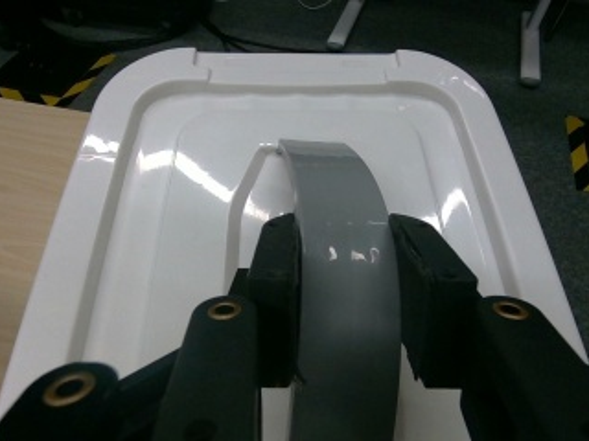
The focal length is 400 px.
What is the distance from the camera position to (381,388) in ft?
0.248

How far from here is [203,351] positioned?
0.059 m

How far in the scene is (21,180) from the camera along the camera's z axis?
0.384m

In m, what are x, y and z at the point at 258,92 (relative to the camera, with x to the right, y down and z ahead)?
(-0.016, -0.057, 0.179)

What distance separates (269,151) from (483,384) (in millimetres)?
120

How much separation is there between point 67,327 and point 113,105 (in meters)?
0.101

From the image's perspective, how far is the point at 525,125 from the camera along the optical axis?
4.223 ft

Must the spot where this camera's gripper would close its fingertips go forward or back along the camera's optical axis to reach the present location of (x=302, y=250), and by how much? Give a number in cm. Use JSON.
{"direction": "back", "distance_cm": 2.8}

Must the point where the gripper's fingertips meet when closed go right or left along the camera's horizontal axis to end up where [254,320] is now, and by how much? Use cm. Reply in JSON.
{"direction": "left", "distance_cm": 2.0}

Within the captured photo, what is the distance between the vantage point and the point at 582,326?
0.907 m

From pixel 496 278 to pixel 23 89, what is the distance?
5.749 ft

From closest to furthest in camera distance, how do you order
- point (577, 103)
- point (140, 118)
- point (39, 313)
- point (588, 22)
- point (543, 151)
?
point (39, 313)
point (140, 118)
point (543, 151)
point (577, 103)
point (588, 22)

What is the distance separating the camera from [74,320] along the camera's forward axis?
0.349ft

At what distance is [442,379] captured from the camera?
0.246ft

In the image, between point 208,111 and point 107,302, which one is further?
point 208,111

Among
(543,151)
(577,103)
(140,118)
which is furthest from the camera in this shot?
(577,103)

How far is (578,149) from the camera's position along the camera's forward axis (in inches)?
47.77

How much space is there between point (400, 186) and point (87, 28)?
1920 millimetres

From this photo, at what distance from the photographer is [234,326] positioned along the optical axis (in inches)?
2.56

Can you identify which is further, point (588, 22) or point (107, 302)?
point (588, 22)

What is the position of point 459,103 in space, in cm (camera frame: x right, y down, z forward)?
(7.2, -5.1, 17.0)

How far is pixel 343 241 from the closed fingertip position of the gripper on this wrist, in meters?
0.027

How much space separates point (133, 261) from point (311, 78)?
109 mm

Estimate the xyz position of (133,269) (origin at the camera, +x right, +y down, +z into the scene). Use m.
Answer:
(-0.051, 0.015, 0.129)

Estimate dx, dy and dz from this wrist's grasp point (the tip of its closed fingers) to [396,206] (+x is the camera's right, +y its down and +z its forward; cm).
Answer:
(2.4, -1.2, 3.5)

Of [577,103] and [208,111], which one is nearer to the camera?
[208,111]

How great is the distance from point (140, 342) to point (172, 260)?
1.13 inches
